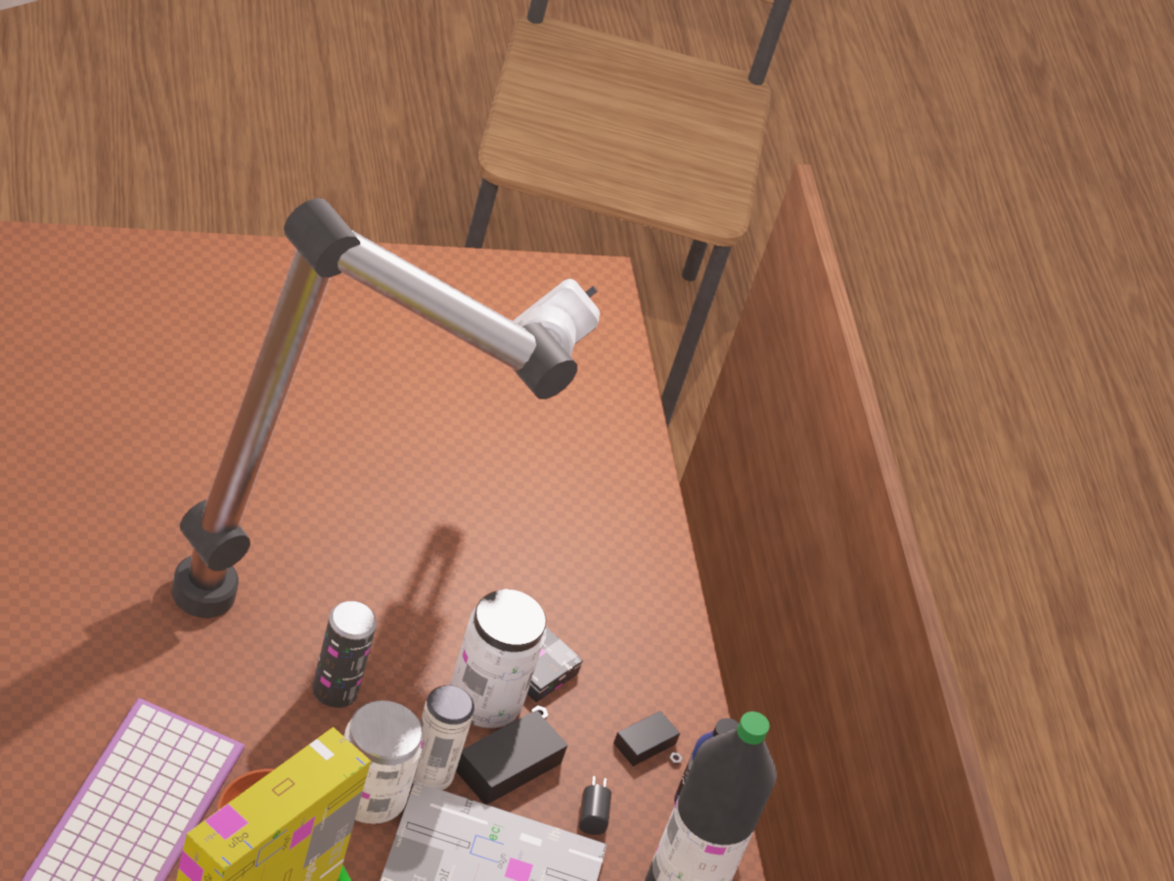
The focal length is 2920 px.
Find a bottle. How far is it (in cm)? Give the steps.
Pixel: (717, 806)
Endpoints: (682, 788), (757, 820)
Apparent size = sqrt((757 - 682)^2 + (820 - 788)^2) = 82 px
Physical size: about 8.6 cm
Depth = focal length * physical size / apparent size = 2920 * 8.6 / 82 = 306.2 cm
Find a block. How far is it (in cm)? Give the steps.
Pixel: (511, 757)
Endpoints: (466, 781), (556, 731)
Apparent size = sqrt((556 - 466)^2 + (781 - 731)^2) = 103 px
Physical size: about 11.9 cm
Depth = focal length * physical size / apparent size = 2920 * 11.9 / 103 = 337.4 cm
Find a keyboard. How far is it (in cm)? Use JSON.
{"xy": [139, 801], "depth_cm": 312.6}
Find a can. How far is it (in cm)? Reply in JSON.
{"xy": [443, 735], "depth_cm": 315.9}
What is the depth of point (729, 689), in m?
4.022
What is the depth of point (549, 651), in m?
3.378
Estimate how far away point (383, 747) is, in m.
3.113
